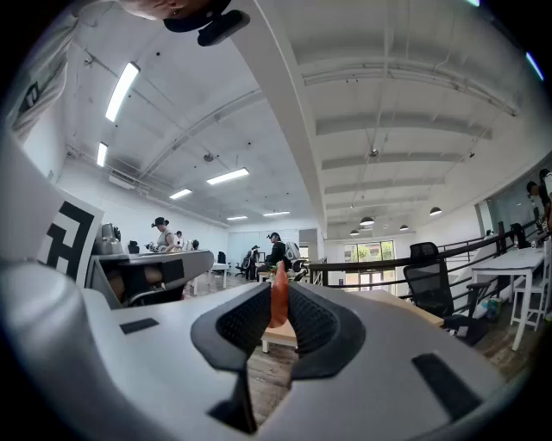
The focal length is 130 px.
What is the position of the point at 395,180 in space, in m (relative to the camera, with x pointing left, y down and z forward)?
(-4.647, -1.535, 4.058)

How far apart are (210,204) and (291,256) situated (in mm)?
5688

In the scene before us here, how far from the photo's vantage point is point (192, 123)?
2.099 meters

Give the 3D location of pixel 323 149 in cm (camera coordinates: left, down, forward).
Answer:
(-122.5, -191.5, 324.7)

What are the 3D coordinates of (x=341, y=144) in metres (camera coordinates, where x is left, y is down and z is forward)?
(-1.654, -1.977, 2.987)

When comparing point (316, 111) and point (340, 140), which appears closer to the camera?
point (316, 111)

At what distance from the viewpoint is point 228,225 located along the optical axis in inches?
278.67

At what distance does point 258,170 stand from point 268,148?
1.066 metres

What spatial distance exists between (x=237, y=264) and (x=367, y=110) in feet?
25.548

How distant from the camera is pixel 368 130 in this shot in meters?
2.387

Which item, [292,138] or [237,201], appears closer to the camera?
[292,138]

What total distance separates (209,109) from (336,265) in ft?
10.820

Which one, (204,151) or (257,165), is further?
(257,165)

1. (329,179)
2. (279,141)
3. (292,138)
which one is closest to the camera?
(292,138)

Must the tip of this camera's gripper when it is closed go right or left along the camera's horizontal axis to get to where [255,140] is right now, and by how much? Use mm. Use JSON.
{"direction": "left", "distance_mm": 558}

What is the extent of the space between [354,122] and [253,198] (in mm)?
5094

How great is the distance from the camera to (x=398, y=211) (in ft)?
18.744

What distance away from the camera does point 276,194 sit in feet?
18.982

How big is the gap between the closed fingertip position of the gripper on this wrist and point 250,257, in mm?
5924

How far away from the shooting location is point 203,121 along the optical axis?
2.019 m

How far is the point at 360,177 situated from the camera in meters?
4.222

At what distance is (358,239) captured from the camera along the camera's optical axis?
641.7cm

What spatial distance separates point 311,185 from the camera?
1981mm

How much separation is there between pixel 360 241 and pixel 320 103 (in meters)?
6.643

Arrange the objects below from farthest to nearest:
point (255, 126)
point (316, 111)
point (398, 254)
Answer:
point (398, 254), point (255, 126), point (316, 111)

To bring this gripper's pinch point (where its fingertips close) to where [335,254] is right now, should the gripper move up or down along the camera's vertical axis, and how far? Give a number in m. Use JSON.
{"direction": "down", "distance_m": 1.888}

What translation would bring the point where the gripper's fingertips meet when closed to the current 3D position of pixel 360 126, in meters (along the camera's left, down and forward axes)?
(-1.754, -2.044, 2.073)
